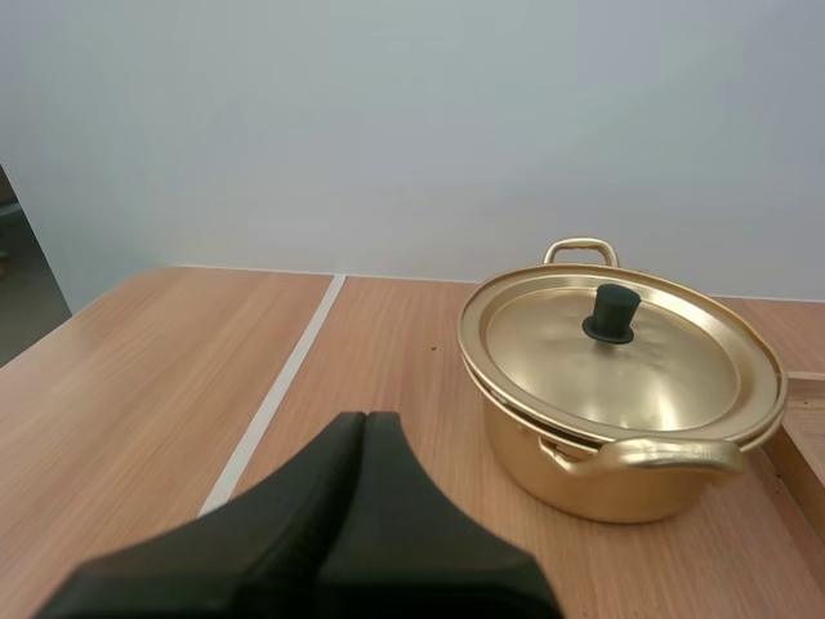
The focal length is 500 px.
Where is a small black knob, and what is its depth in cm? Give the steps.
Location: (616, 302)
Opposite edges: (606, 342), (616, 285)
Apparent span = sqrt((616 - 606)^2 + (342 - 285)^2) = 58 px
Physical span: about 3.1 cm
Depth = focal length * physical span / apparent span = 500 * 3.1 / 58 = 26.7 cm
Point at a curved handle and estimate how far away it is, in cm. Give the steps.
Location: (698, 457)
Opposite edges: (545, 456), (743, 456)
Apparent span = 743 - 545 = 198 px
Physical span: about 7.8 cm
Depth = focal length * physical span / apparent span = 500 * 7.8 / 198 = 19.7 cm
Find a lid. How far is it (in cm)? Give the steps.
Location: (609, 353)
Opposite edges: (482, 284), (760, 433)
Apparent span = sqrt((760 - 482)^2 + (433 - 284)^2) = 315 px
Physical span: about 17.1 cm
Depth = focal length * physical span / apparent span = 500 * 17.1 / 315 = 27.1 cm
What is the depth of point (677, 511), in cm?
25.2
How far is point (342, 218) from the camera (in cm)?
48.2
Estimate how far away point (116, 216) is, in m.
0.510
